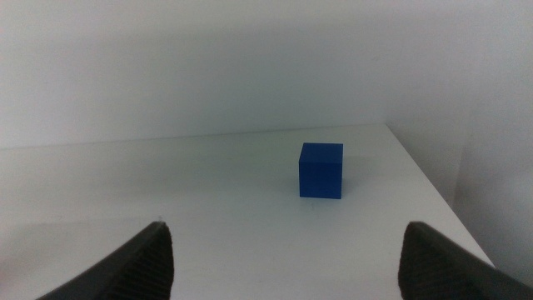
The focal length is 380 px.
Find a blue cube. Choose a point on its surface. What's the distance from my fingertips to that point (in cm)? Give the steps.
Where the fingertips would meet: at (284, 253), depth ≈ 11.9 cm
Blue cube: at (321, 157), depth ≈ 44.8 cm
Forward = object depth - fingertip depth = 44.8 - 11.9 = 32.9 cm
Right of the fingertips ≈ 6.4 cm
Down from the fingertips ≈ -2.6 cm
Straight-line distance = √(forward² + right² + down²) = √(32.9² + 6.4² + (-2.6)²) = 33.6 cm
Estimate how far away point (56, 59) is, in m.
0.592
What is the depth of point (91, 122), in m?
0.643
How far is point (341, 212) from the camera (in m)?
0.434
